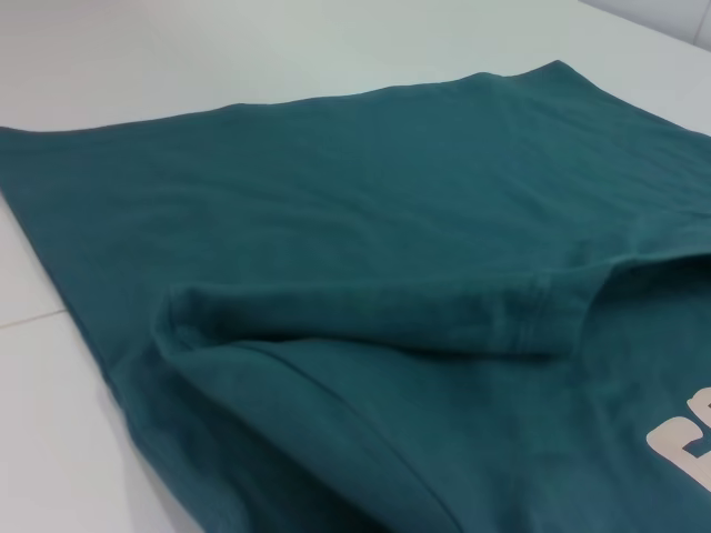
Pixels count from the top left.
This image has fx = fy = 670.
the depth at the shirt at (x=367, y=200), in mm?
427 millimetres.
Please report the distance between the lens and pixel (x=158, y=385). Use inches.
11.0 inches.
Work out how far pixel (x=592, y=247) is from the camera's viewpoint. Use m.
0.403 metres.
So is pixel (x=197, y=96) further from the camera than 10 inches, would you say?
Yes.
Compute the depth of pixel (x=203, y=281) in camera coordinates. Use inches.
13.4 inches.
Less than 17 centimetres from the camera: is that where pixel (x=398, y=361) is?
No.
